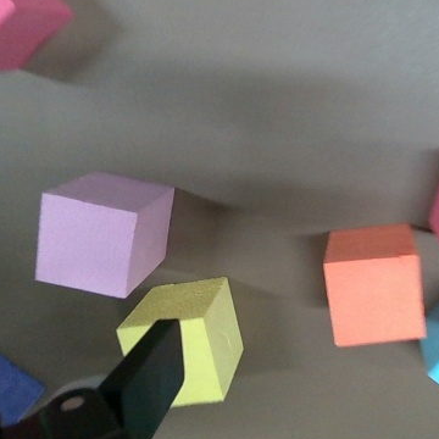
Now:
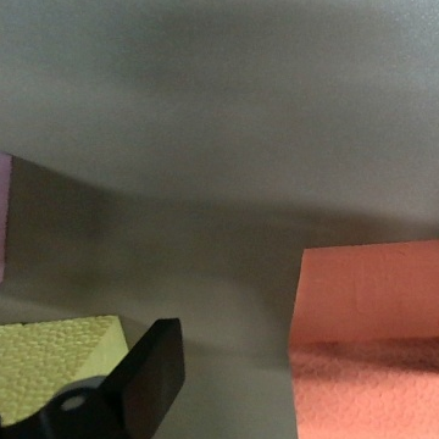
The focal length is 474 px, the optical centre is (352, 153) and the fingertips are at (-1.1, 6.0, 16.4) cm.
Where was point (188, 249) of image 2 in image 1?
[266, 234]
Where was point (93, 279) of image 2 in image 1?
[213, 255]
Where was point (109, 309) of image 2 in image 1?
[222, 273]
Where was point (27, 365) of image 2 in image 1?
[176, 310]
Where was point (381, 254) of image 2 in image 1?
[373, 233]
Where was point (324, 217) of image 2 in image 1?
[342, 211]
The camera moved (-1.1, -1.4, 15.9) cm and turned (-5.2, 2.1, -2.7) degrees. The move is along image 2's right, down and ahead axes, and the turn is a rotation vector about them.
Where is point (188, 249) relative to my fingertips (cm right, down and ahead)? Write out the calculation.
Match in image 1: (266, 234)
Lens distortion: small
Corrected for the turn = (266, 234) rotated by (5.2, -2.1, 2.7) degrees = (246, 186)
Disparity in y = 186 - 249 = -63 px
Pixels from centre = 186 - 153 = 33 px
Depth = (focal length · move down - pixels from centre · move ahead) / disparity = (474 · (-1.4) - 33 · 15.9) / (-63) = (-663.6 - 524.7) / (-63) = -1188.3 / (-63) = 18.9 cm
Right of the camera = (x - centre x) · depth / focal length = (188 - 352) · 18.9 / 474 = -6.5 cm
Down from the camera = (y - centre y) · depth / focal length = (249 - 153) · 18.9 / 474 = 3.8 cm
From the fingertips = (right, down, depth) - fingertips = (-6.5, 3.8, 18.9) - (-1.1, 6.0, 16.4) = (-5.4, -2.2, 2.5) cm
Would closing now pinch that exact spot? no
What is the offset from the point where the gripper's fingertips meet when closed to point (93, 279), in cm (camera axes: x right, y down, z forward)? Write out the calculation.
Match in image 1: (213, 255)
Lens distortion: small
Corrected for the turn = (213, 255) rotated by (5.2, -2.1, 2.7) degrees = (192, 205)
Disparity in x = 192 - 93 = 99 px
Pixels from centre = 192 - 352 = -160 px
Depth = (focal length · move right - pixels from centre · move ahead) / disparity = (474 · (-1.1) - (-160) · 15.9) / 99 = (-521.4 - (-2544)) / 99 = 2022.6 / 99 = 20.4 cm
Right of the camera ≈ -11.3 cm
Down from the camera ≈ 5.5 cm
From the fingertips = (right, down, depth) - fingertips = (-11.3, 5.5, 20.4) - (-1.1, 6.0, 16.4) = (-10.2, -0.5, 4.0) cm
Would closing now pinch that exact spot? no
